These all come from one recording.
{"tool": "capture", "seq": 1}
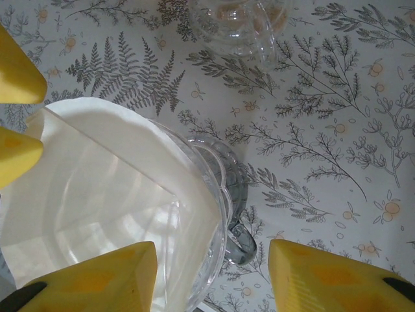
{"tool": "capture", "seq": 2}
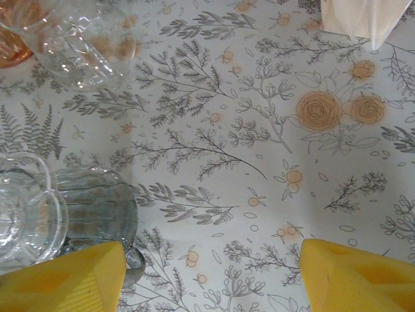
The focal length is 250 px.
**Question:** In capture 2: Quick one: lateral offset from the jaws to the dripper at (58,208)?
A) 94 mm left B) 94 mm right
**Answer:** A

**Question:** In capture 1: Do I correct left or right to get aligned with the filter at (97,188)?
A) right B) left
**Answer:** B

